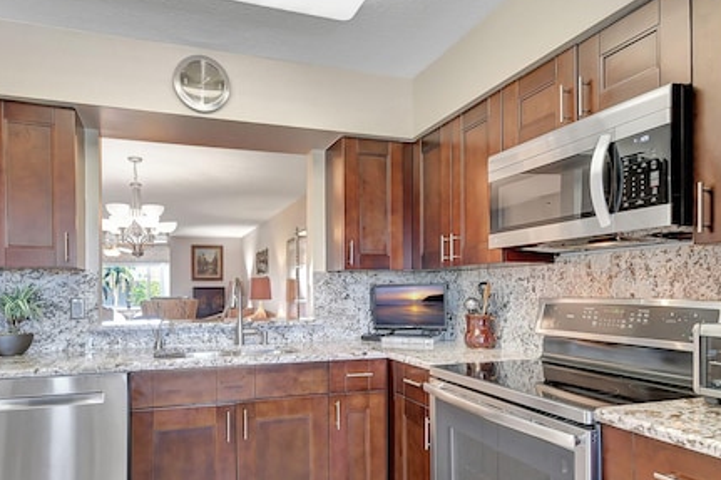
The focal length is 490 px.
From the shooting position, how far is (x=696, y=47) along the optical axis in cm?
154

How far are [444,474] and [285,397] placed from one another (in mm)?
799

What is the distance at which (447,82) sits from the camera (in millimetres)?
2681

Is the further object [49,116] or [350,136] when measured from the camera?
[350,136]

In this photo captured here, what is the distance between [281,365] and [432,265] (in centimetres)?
101

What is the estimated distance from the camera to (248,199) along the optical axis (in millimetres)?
5766

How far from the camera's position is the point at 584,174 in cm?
179

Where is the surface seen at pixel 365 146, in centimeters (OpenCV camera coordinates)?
(1, -54, 292)

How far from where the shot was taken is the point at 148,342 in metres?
2.57

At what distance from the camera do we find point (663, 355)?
177 cm

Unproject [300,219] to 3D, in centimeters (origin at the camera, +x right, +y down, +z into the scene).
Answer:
(-71, -22, 558)

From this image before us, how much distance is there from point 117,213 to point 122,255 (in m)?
0.57

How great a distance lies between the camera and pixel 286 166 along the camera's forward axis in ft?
15.0

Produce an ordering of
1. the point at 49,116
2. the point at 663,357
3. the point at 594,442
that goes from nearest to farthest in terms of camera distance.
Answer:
the point at 594,442
the point at 663,357
the point at 49,116

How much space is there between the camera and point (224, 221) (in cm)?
687

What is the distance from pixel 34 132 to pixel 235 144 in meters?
1.07

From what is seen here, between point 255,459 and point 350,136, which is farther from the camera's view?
point 350,136

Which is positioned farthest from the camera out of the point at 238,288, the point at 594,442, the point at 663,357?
the point at 238,288

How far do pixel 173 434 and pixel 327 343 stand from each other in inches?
41.8

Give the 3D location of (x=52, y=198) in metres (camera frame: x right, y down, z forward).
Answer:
(-1.44, -0.20, 2.17)

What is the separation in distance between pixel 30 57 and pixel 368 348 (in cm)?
215

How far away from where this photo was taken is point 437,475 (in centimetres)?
198
